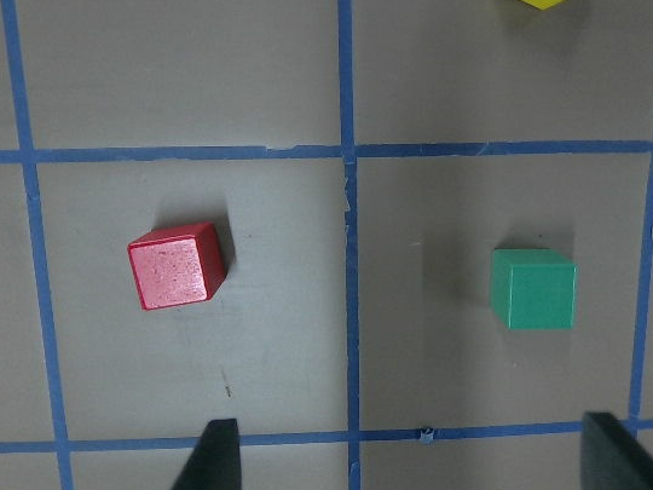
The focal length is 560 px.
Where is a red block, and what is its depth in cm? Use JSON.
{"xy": [178, 264], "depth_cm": 38.6}
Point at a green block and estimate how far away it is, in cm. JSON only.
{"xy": [532, 280], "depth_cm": 40.3}
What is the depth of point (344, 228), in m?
0.440
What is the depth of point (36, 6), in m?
0.399
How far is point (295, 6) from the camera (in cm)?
40.8
